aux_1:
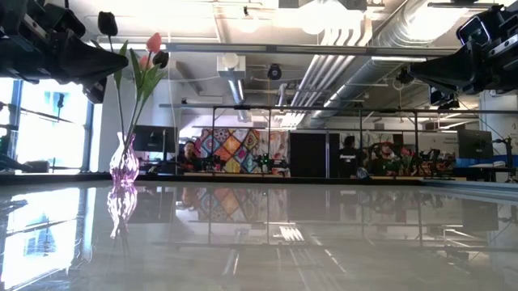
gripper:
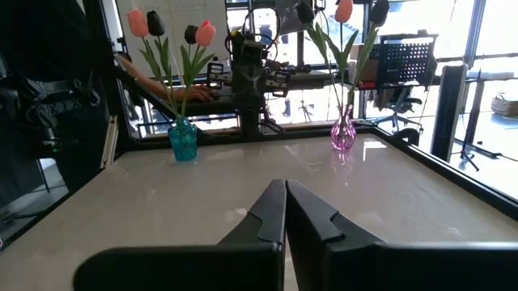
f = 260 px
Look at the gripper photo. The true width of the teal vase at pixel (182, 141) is 6.4 cm.
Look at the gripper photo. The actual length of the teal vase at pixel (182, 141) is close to 10.6 cm.
